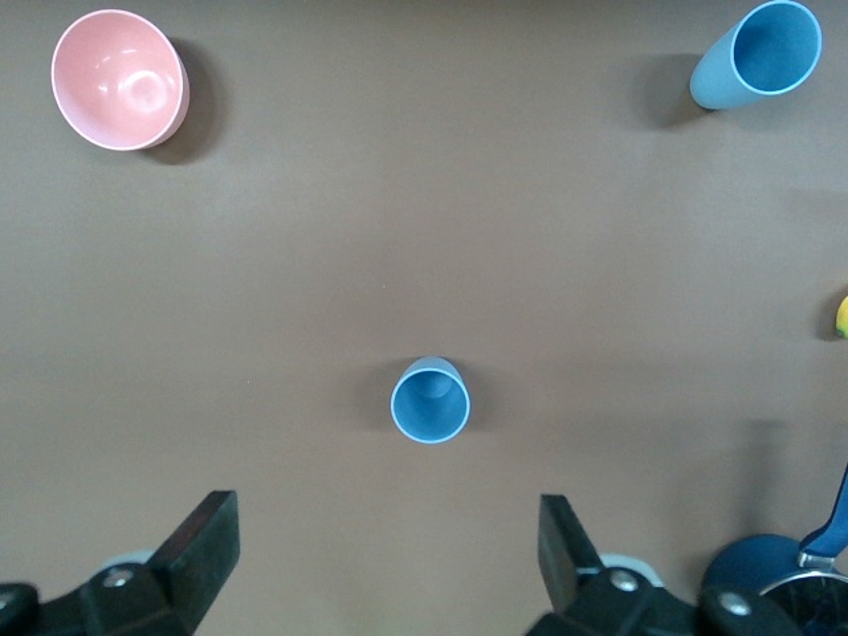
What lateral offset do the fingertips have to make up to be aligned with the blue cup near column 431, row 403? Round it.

right by 2 cm

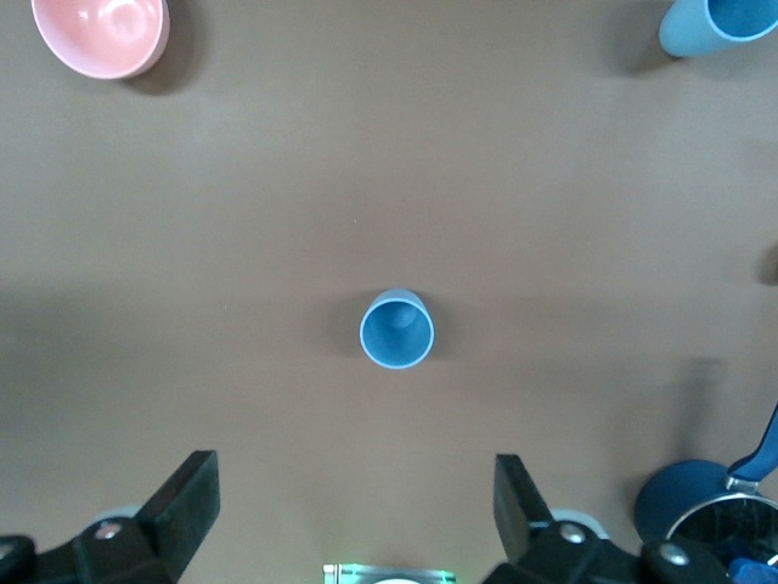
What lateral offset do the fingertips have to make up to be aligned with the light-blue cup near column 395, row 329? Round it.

right by 2 cm

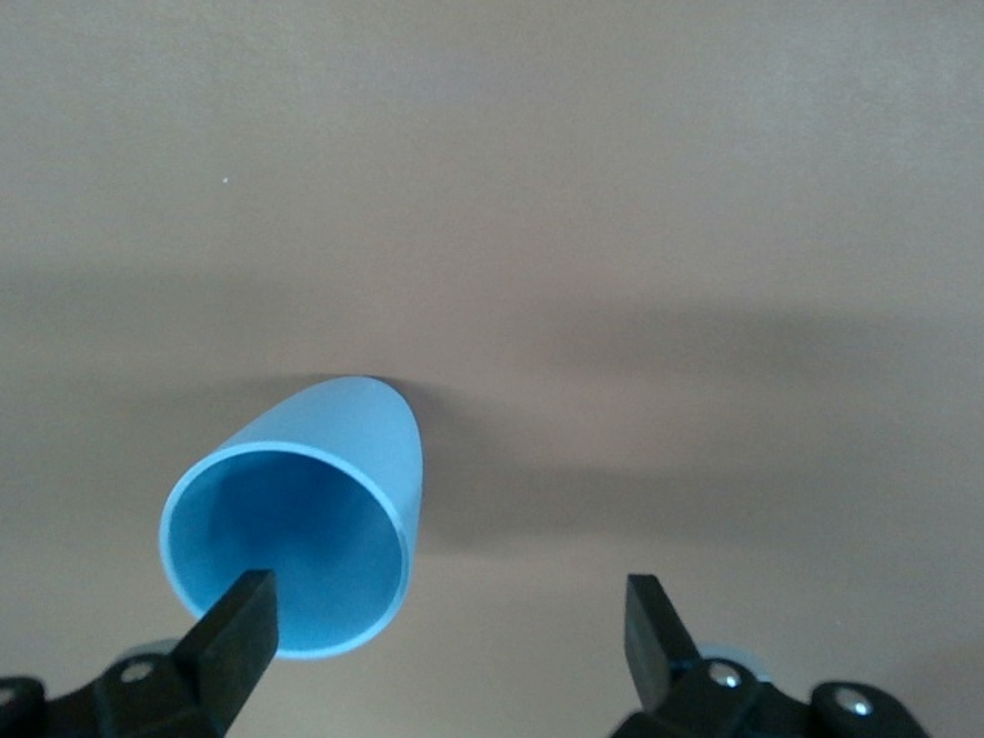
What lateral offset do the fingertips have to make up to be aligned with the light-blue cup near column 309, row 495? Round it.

left by 7 cm

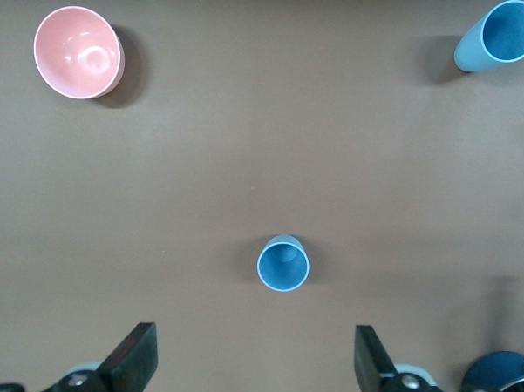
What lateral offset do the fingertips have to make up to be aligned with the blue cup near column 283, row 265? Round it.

right by 2 cm

